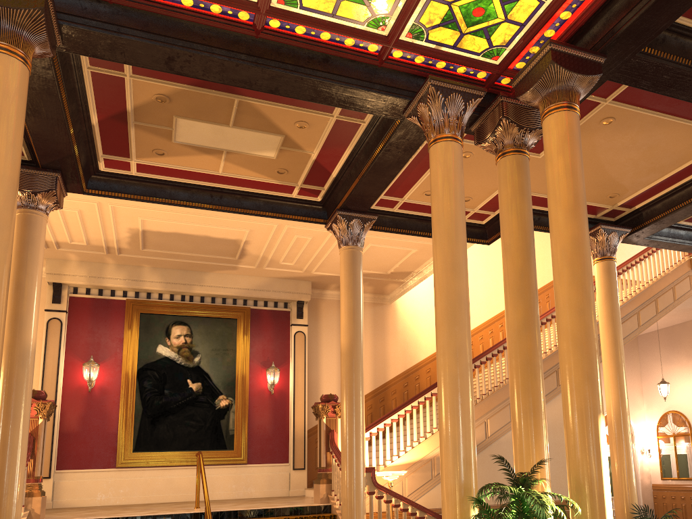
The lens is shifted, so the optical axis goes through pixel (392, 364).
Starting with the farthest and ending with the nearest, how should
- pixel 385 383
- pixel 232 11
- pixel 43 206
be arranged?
pixel 385 383
pixel 43 206
pixel 232 11

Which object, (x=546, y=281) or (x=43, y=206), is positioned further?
(x=546, y=281)

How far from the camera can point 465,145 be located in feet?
25.4

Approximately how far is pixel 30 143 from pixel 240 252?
4.55m

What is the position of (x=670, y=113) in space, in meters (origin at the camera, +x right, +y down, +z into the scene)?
(3.36, -3.06, 7.19)

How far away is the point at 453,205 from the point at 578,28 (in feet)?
6.57

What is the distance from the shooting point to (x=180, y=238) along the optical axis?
1074cm

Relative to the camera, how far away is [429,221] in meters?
9.95

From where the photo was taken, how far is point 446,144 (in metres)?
5.99

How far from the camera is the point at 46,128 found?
21.4 ft

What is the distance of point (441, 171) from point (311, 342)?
834 cm

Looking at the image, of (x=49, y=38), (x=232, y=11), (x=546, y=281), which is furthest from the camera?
(x=546, y=281)

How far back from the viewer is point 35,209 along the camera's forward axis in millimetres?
7364

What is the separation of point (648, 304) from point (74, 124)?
1125cm

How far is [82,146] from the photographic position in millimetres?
7258

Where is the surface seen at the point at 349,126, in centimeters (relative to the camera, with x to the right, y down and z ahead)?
(-56, -292, 720)

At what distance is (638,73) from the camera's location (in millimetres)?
5938

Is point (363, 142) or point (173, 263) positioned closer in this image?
point (363, 142)

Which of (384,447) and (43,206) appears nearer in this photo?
(43,206)

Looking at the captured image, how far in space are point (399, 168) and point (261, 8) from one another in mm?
2800

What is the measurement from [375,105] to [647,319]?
8.84m

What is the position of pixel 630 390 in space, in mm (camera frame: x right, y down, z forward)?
(7005, 784, 17222)

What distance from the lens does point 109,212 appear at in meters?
9.57
